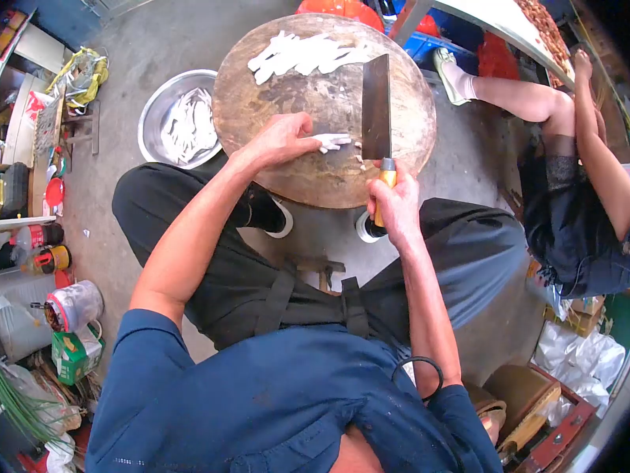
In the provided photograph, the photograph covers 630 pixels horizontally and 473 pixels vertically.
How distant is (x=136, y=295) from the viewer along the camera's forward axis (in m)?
0.222

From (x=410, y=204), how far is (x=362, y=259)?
489mm

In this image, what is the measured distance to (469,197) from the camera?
809mm

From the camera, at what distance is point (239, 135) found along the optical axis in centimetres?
39.2

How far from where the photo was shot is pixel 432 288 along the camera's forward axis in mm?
306

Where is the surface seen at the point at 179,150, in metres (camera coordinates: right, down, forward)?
(-0.444, -0.292, 0.679)

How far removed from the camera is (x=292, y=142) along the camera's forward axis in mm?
325

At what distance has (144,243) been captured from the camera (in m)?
0.261

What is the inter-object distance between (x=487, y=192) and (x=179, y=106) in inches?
48.23

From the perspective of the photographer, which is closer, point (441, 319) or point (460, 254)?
point (441, 319)

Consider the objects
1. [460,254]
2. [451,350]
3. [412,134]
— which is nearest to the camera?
[451,350]

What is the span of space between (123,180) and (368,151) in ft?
1.248

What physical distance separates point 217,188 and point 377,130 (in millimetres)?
249

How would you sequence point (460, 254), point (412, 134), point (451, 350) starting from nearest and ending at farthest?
point (451, 350) → point (460, 254) → point (412, 134)

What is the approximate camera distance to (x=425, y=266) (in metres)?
0.307

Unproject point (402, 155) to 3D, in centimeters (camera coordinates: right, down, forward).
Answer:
(17.4, -15.8, 43.5)

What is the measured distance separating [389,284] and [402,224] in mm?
169

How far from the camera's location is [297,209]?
0.774 m

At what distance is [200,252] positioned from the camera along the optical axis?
0.900ft

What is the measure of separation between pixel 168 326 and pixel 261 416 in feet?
0.429

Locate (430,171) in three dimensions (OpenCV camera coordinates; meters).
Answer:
(0.430, -0.238, 0.797)

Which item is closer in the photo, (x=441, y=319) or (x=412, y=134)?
(x=441, y=319)
